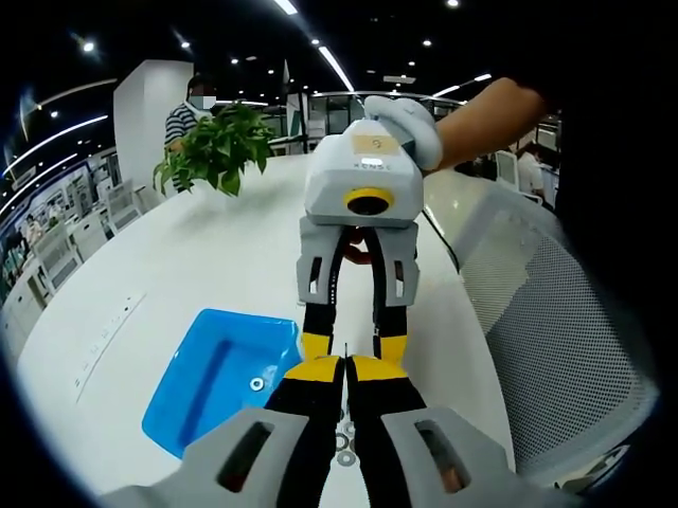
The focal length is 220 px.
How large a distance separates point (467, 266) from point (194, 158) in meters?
0.717

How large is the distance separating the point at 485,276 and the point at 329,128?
245.82 inches

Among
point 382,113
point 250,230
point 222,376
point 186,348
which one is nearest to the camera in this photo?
point 382,113

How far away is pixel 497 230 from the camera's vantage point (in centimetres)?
32.4

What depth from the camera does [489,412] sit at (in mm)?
151

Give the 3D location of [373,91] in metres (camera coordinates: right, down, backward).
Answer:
(0.768, -4.304, -4.698)

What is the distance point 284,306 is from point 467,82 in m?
6.267

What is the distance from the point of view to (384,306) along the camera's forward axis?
0.156 metres

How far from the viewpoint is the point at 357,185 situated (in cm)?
10.8

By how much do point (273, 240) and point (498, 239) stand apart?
1.437 feet

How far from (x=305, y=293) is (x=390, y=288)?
6.2 cm

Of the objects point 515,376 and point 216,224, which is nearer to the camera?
point 515,376

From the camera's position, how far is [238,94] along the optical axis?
3764mm

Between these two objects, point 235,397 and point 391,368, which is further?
point 235,397

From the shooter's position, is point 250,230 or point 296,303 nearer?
point 296,303

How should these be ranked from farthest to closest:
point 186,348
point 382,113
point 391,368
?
1. point 186,348
2. point 382,113
3. point 391,368

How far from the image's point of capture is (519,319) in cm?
24.2

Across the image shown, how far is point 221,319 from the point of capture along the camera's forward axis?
0.220 meters

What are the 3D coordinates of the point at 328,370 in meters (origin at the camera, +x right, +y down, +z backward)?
(-0.007, 0.053, -0.093)

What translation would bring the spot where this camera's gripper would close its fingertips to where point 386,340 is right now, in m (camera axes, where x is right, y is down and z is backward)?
(0.027, 0.003, -0.036)

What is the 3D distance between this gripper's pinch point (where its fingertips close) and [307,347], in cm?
4.7

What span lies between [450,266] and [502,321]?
13.7cm

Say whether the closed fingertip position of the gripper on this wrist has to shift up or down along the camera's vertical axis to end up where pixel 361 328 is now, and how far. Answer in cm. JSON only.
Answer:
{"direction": "down", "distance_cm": 3.2}

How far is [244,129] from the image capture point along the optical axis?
0.521 m

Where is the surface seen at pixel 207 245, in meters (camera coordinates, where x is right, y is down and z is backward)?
(-0.321, -0.024, -0.455)

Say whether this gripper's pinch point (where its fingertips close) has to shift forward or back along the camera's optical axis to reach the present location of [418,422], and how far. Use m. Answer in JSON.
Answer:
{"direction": "back", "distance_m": 0.066}

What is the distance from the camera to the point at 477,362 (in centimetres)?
20.7
